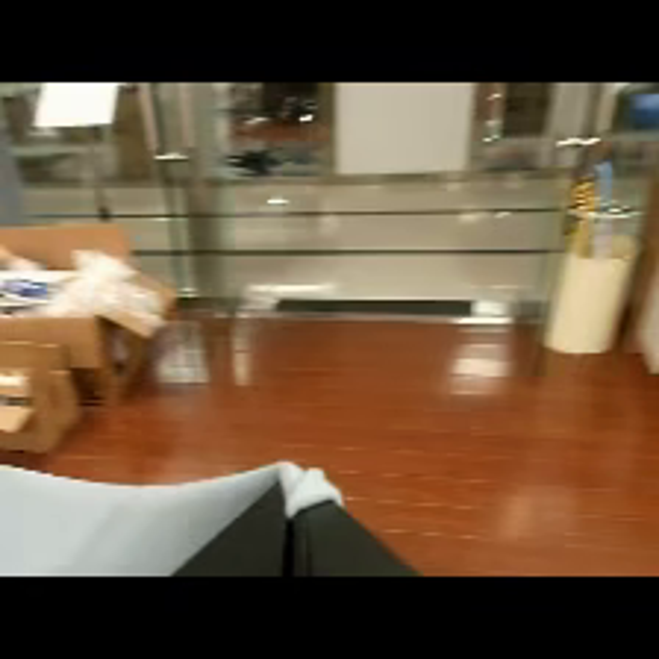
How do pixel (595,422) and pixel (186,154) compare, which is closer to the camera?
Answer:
Pixel (595,422) is nearer the lens.
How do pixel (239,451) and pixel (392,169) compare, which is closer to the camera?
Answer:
Pixel (239,451) is nearer the lens.
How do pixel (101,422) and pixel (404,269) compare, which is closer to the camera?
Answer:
Pixel (101,422) is nearer the lens.
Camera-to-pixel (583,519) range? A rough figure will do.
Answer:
36 in.
